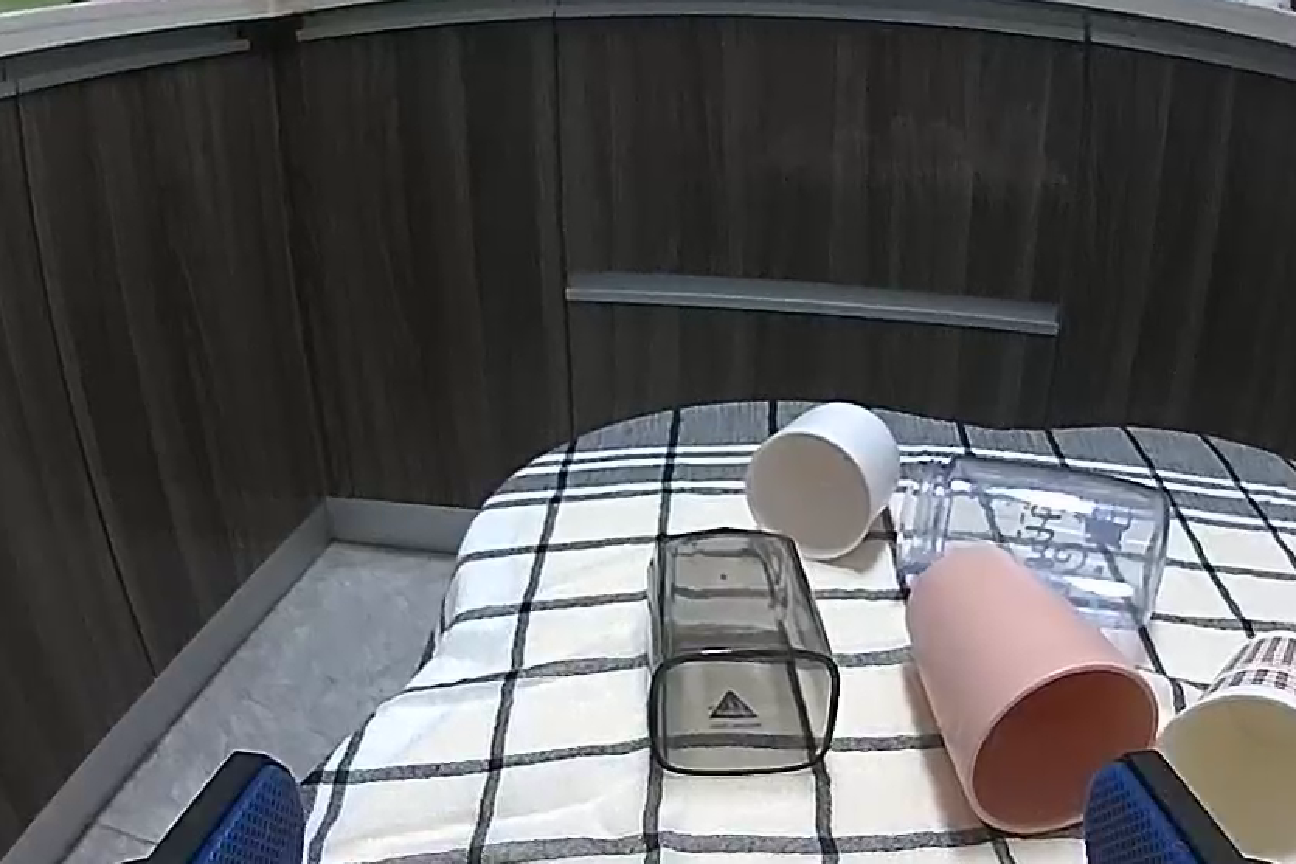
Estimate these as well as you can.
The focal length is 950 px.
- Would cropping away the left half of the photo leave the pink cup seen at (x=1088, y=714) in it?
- Yes.
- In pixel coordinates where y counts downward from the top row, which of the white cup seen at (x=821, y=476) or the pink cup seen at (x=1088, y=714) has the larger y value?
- The pink cup.
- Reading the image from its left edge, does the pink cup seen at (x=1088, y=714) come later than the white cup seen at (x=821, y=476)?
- Yes.
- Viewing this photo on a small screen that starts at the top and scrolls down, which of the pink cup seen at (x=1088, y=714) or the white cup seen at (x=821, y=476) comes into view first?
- The white cup.
